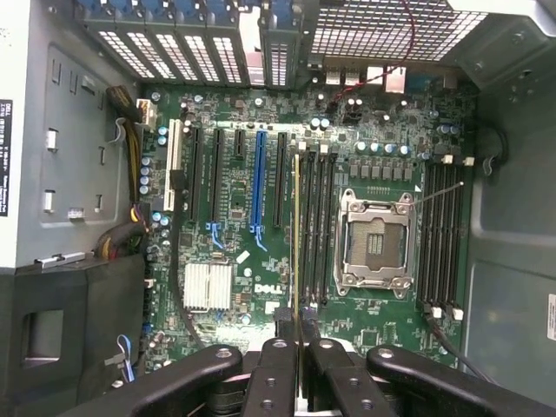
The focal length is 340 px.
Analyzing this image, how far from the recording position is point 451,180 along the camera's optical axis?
327 mm

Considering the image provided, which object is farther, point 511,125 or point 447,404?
point 511,125

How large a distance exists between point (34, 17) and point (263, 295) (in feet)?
0.875

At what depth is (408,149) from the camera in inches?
12.94

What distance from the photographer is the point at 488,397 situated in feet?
0.263

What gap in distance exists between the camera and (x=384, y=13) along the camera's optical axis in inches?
8.74

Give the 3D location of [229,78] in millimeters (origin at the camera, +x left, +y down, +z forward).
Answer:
(43, -122, 311)

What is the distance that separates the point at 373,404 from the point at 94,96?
273 mm

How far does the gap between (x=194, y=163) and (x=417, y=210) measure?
21.9cm

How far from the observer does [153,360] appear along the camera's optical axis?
331mm

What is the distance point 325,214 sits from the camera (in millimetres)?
328

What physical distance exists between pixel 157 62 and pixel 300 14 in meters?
0.133

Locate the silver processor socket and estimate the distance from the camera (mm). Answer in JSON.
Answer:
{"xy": [376, 244], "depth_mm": 328}

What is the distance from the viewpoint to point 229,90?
0.331 m

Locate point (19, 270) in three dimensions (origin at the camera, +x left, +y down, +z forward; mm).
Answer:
(144, 32, 189)

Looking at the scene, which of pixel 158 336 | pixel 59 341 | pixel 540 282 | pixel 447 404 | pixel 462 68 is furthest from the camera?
pixel 158 336

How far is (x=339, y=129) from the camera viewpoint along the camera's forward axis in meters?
0.330

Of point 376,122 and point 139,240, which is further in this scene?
point 376,122
